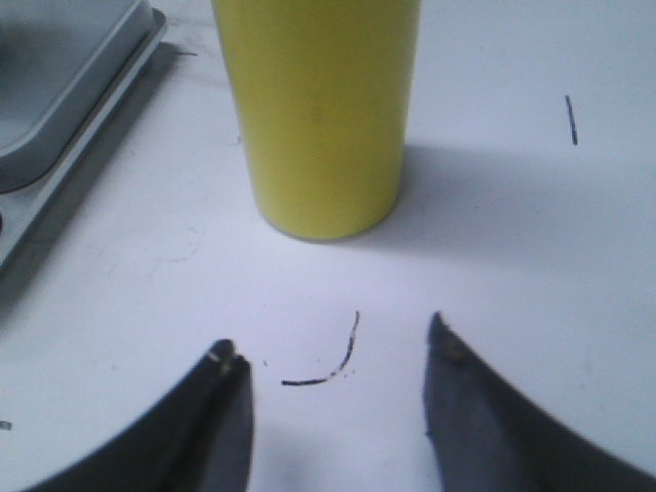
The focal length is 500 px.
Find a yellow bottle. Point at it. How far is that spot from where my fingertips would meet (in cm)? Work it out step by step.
Where the fingertips would meet: pixel (337, 372), depth ≈ 11.7 cm
Yellow bottle: pixel (320, 69), depth ≈ 14.3 cm
Forward = object depth − fingertip depth = 14.3 − 11.7 = 2.6 cm
Right of the fingertips ≈ -0.4 cm
Down from the fingertips ≈ -7.9 cm
Distance = √(forward² + right² + down²) = √(2.6² + (-0.4)² + (-7.9)²) = 8.3 cm
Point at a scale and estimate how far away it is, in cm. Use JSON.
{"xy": [72, 53], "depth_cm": 22.6}
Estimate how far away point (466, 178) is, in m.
0.221
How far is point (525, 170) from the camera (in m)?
0.223
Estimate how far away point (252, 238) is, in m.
0.202
